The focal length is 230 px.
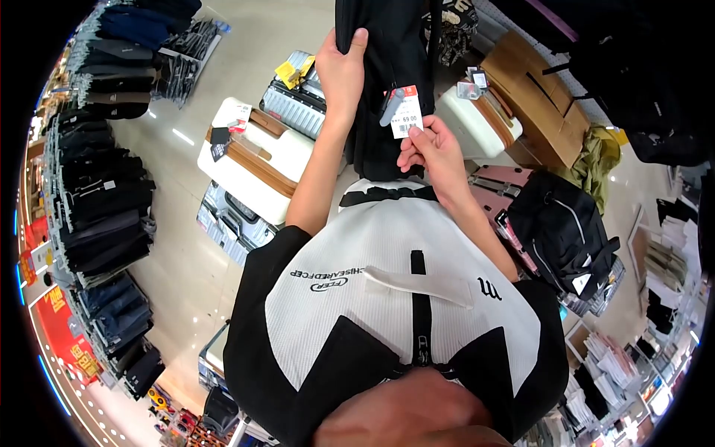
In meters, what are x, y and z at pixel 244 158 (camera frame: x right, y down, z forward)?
(-0.431, -0.248, 0.699)

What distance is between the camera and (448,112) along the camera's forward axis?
2.899 ft

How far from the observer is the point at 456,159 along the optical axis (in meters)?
0.28

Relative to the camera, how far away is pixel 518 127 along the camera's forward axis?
79.5 cm

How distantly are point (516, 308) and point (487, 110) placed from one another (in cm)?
89.8

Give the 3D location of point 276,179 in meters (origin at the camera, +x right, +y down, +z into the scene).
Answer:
(-0.304, -0.165, 0.718)

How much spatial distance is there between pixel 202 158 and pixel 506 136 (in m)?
1.31

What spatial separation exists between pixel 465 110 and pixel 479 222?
2.433 feet

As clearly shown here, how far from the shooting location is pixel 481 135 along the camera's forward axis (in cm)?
82.4

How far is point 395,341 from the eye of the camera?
16.9cm

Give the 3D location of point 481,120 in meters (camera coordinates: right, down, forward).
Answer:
(0.486, -0.456, 0.800)

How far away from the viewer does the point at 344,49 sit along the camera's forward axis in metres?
0.22

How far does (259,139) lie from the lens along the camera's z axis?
673 millimetres

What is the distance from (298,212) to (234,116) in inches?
24.76

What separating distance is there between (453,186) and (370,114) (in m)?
0.15

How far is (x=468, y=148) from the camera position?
95.4cm

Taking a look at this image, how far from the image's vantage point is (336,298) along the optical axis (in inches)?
8.33
